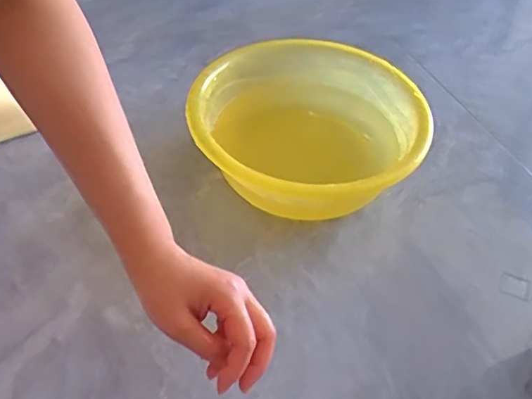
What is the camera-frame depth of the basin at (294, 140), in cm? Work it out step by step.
Edge pixels: (188, 128), (433, 128)
True span parallel to the image plane ≈ 30.8 cm
Apparent span = 433 - 188 = 245 px
Focal length ≈ 540 px
Depth = focal length × true span / apparent span = 540 × 30.8 / 245 = 67.9 cm
